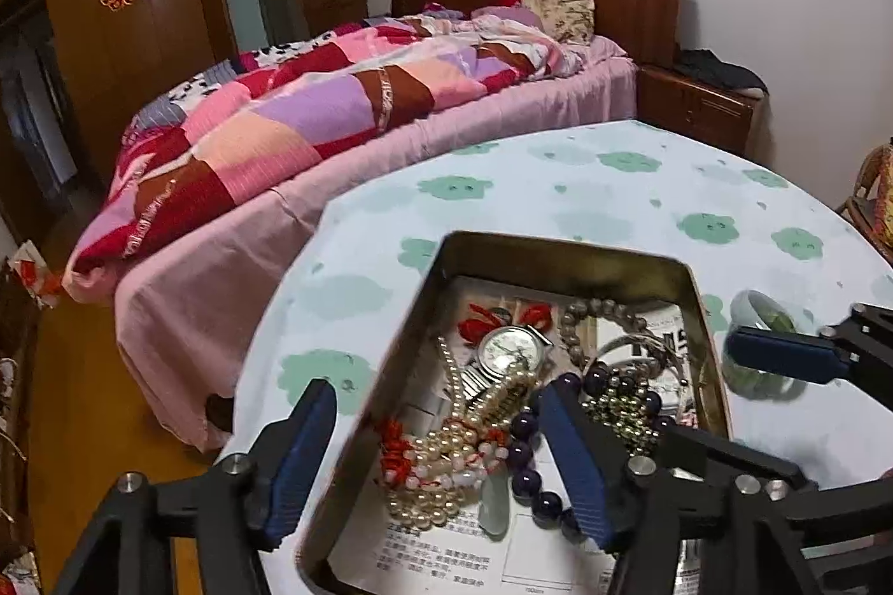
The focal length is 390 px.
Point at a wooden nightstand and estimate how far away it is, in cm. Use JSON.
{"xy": [674, 102], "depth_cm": 125.1}
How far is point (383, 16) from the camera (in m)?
2.57
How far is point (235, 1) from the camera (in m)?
2.61
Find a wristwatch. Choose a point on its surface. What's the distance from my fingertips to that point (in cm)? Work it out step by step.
Where the fingertips would meet: at (435, 386), depth ≈ 13.1 cm
Wristwatch: at (508, 344), depth ≈ 20.2 cm
Forward = object depth - fingertip depth = 20.2 - 13.1 = 7.1 cm
Right of the fingertips ≈ 3.8 cm
Down from the fingertips ≈ -0.3 cm
Straight-line distance = sqrt(forward^2 + right^2 + down^2) = sqrt(7.1^2 + 3.8^2 + (-0.3)^2) = 8.1 cm
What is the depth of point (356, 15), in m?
2.83
